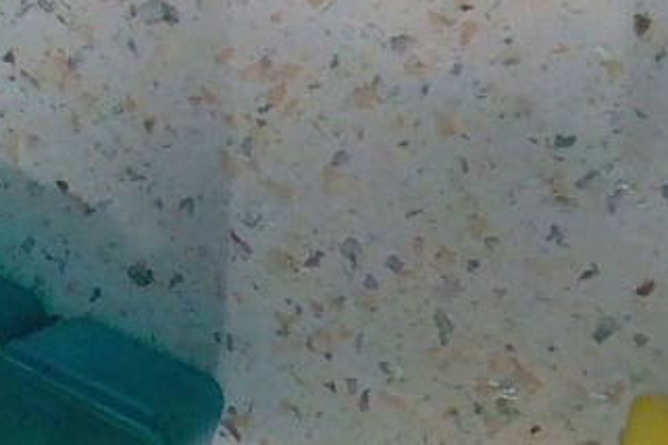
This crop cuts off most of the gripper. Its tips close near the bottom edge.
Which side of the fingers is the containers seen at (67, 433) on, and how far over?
Something like 0.028 meters to the left.
